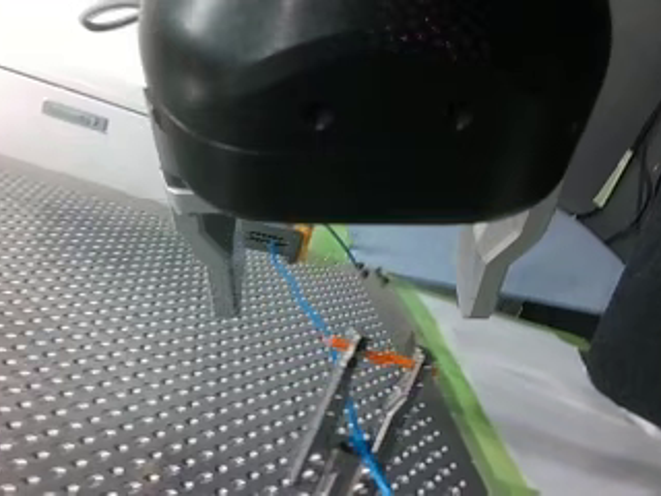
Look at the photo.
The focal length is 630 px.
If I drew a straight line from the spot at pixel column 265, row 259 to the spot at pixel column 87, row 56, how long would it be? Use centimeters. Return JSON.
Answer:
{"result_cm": 69.3}
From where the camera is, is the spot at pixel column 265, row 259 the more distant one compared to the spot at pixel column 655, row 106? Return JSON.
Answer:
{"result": false}
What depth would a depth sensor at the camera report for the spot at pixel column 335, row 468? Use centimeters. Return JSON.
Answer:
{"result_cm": 22.1}
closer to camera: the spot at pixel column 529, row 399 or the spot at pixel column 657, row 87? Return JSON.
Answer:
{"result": "spot at pixel column 529, row 399"}
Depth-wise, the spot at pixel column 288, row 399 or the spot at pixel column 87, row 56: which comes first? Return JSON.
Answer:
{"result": "spot at pixel column 288, row 399"}
